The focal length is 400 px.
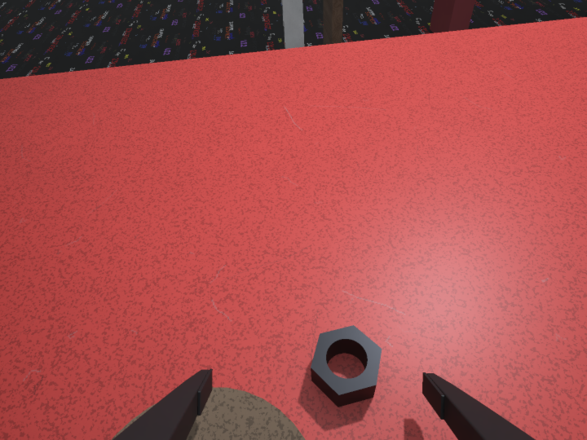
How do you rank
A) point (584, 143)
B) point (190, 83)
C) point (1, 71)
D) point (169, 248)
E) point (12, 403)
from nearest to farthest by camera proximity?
1. point (12, 403)
2. point (169, 248)
3. point (584, 143)
4. point (190, 83)
5. point (1, 71)

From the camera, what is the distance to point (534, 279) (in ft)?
0.63

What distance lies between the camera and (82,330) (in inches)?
7.42

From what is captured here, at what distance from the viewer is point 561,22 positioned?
390 mm

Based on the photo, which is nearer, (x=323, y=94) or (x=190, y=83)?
(x=323, y=94)

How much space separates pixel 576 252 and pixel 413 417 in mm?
124

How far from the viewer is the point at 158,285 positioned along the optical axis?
8.01 inches

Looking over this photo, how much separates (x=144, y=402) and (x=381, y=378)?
0.323 ft

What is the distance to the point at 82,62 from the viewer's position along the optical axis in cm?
200.1

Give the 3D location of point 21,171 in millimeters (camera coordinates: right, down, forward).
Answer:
(-189, -34, 277)

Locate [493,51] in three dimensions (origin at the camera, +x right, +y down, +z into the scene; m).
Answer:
(0.179, -0.151, 0.357)

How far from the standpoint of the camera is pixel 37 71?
1.96 meters

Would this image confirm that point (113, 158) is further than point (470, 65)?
No

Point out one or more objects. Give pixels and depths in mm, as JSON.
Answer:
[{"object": "nut", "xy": [354, 347], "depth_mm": 166}]

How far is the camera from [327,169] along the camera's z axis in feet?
0.85

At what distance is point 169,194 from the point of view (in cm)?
25.1

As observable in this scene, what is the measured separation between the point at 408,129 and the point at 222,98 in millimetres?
153

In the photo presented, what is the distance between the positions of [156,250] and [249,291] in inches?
2.40
